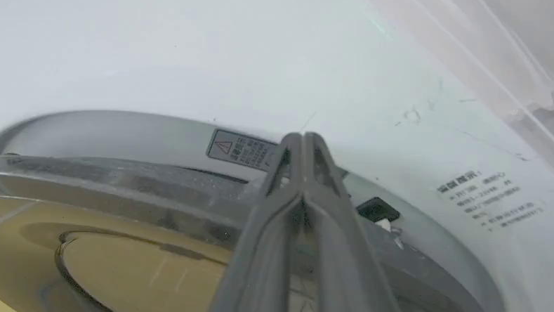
Which of the surface at column 258, row 169 and the washing machine at column 199, row 15 is the camera farther from?

The surface at column 258, row 169

Find the depth of the surface at column 425, row 155.

15.3 centimeters

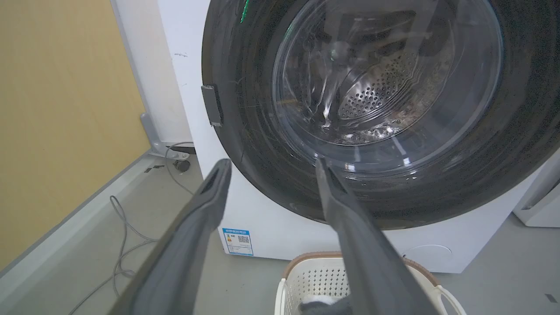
Which of the washing machine door at column 385, row 110 and the surface at column 285, row 226 is the camera farther from?

The surface at column 285, row 226

Find the depth of the surface at column 60, row 34.

60.2 centimeters

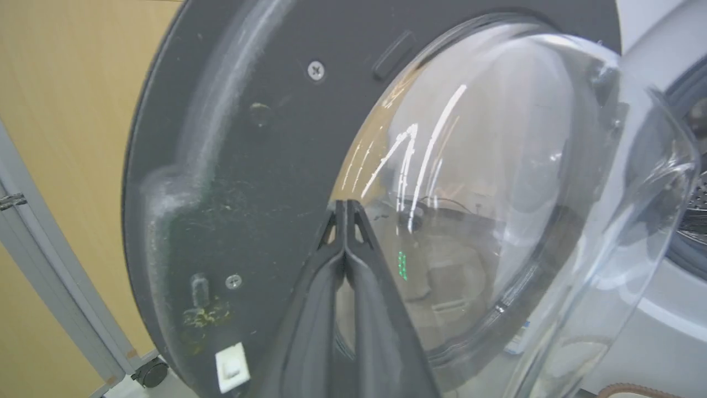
Which of the surface at column 72, row 330 and the surface at column 78, row 59 is the camera farther from?

The surface at column 72, row 330

Find the depth of the surface at column 93, row 350.

39.0 centimeters

